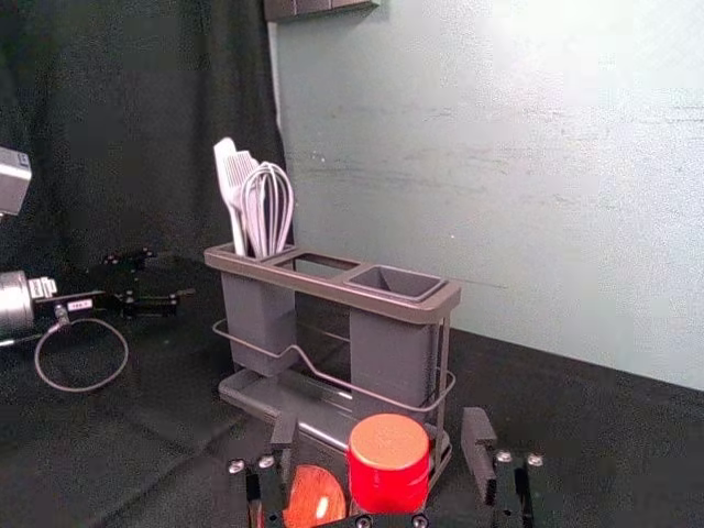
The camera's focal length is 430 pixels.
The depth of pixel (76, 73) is 76cm.
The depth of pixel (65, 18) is 73cm.
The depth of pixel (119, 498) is 34cm.
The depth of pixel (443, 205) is 86cm.
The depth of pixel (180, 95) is 89cm.
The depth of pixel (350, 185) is 97cm.
